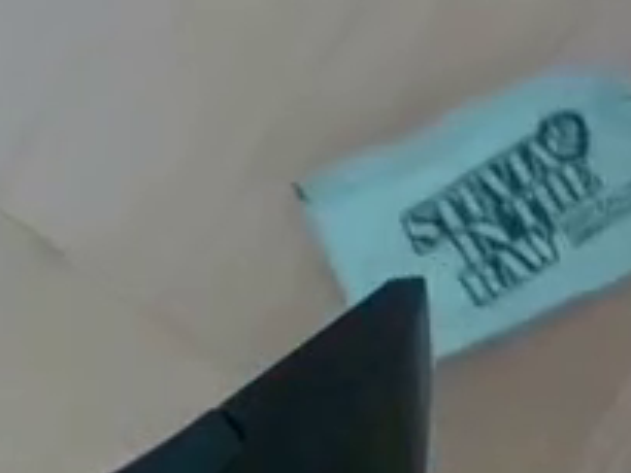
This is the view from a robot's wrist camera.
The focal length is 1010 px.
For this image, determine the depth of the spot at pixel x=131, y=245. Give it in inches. The camera is 6.0 in from the spot at pixel x=131, y=245.
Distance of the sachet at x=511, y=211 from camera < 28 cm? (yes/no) Yes
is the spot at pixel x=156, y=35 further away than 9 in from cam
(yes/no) No
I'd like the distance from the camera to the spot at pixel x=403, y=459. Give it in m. 0.094 m or so.
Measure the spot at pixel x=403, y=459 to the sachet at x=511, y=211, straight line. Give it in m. Straight line: 0.057 m.
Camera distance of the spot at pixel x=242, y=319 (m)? Approximately 0.150 m.
